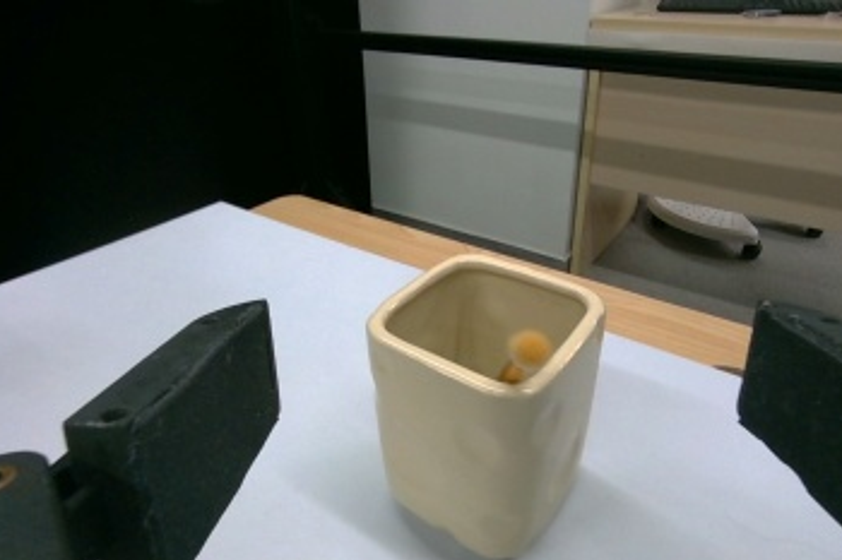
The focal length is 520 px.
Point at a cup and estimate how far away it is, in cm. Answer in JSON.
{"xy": [479, 436], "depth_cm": 18.6}
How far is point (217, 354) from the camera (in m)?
0.074
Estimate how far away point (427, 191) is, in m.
1.745
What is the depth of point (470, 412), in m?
0.183
